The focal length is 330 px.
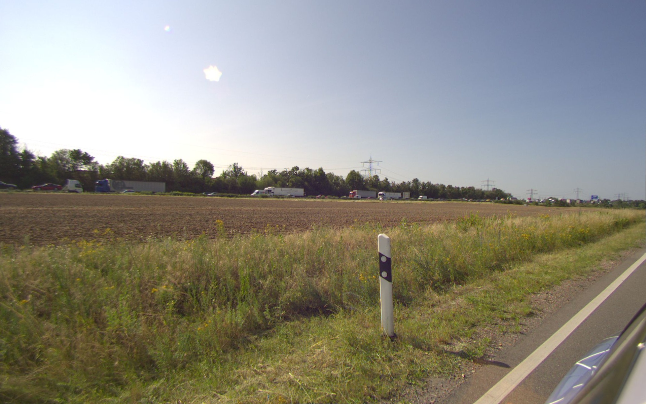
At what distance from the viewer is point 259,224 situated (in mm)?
12857

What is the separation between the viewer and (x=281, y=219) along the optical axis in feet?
50.3

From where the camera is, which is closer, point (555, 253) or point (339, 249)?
point (339, 249)

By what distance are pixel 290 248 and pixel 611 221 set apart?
884 inches

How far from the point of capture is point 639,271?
743 cm

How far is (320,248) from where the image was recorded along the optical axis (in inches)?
260

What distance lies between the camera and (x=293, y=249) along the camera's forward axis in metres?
6.81

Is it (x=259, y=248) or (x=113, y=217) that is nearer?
(x=259, y=248)

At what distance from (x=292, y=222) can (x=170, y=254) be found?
8.81 meters

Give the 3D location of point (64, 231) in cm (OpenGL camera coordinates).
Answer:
(-700, -89, -921)

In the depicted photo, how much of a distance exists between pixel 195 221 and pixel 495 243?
33.9 ft

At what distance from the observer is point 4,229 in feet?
29.9

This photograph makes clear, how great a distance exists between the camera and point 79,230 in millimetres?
9794

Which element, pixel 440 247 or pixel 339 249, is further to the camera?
pixel 440 247

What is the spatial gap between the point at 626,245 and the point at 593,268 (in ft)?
19.3

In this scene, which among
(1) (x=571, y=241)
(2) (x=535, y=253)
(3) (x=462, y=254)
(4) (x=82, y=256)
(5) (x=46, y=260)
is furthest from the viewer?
(1) (x=571, y=241)

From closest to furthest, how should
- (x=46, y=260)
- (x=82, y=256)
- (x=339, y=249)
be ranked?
(x=46, y=260) < (x=82, y=256) < (x=339, y=249)

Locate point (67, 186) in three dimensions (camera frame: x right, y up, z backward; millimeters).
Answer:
(-48496, 2130, -64583)

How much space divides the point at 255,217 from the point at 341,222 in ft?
13.4

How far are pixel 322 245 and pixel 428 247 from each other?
98.7 inches

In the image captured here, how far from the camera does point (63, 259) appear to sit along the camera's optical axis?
15.5 ft

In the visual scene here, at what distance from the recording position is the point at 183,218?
14.1 m

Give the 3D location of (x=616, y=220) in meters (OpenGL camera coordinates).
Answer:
(19.15, -1.40, -21.46)
